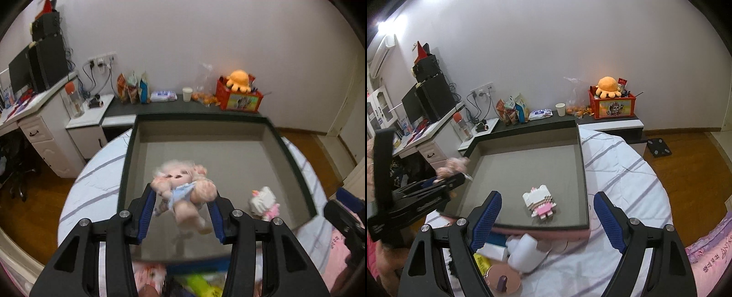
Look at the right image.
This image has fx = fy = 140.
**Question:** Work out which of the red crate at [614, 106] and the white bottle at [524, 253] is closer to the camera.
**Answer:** white bottle

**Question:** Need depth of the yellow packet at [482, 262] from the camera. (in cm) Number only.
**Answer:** 16.4

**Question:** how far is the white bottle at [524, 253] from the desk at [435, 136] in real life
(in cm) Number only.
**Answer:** 107.4

